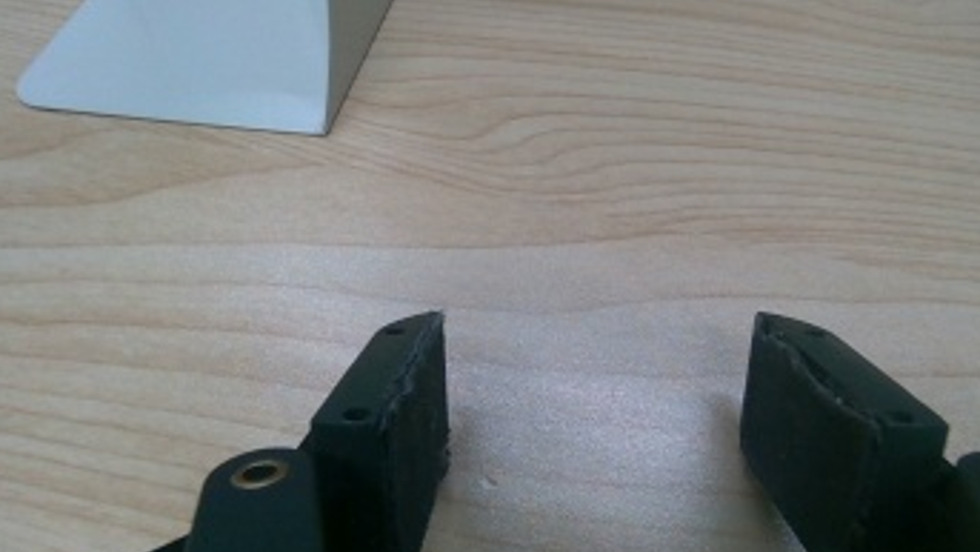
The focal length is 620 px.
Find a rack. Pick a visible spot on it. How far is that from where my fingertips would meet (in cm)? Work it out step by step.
Where the fingertips would meet: at (593, 376), depth ~ 11.2 cm
Rack: at (210, 55), depth ~ 16.3 cm
Forward = object depth - fingertip depth = 16.3 - 11.2 = 5.1 cm
Right of the fingertips ~ -9.7 cm
Down from the fingertips ~ -8.2 cm
Total distance = sqrt(forward**2 + right**2 + down**2) = sqrt(5.1**2 + (-9.7)**2 + (-8.2)**2) = 13.7 cm
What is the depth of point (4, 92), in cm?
15.8
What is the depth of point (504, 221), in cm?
13.4
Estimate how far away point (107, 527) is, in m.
0.103
